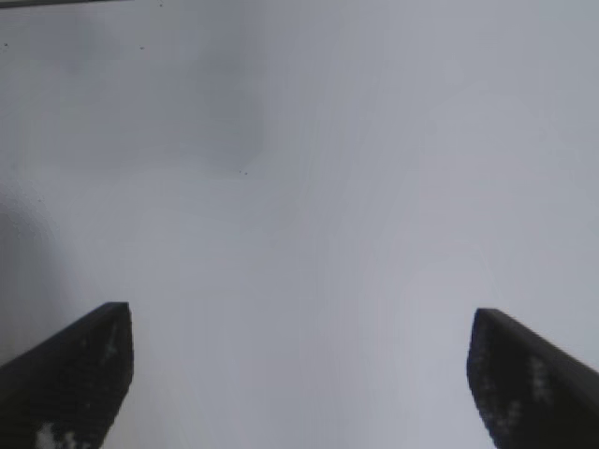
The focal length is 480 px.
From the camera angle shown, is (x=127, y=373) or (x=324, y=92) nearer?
(x=127, y=373)

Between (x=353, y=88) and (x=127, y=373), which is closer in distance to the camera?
(x=127, y=373)

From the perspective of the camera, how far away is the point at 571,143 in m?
0.279

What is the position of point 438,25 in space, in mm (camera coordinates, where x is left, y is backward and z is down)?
(-77, -268, -108)

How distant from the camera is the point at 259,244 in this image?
0.279 meters

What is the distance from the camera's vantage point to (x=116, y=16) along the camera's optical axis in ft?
0.858

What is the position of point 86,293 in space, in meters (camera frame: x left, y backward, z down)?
(0.124, -0.278, 0.044)

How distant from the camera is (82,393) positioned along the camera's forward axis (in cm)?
9.5

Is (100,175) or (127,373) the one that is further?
(100,175)

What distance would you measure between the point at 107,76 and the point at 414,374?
249 millimetres

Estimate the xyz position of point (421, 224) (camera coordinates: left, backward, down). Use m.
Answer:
(-0.071, -0.282, 0.004)

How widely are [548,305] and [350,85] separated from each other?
0.177 m

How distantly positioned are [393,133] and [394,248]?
6.8cm

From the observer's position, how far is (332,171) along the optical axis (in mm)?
276

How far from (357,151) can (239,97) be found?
0.241 feet

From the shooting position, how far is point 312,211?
27.8cm

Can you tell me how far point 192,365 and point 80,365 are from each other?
20.0 cm

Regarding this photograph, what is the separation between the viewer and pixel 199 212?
0.276 m

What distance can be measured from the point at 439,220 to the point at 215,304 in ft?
0.463

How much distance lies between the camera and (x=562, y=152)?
279 millimetres

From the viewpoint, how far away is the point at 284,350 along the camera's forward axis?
0.939 ft
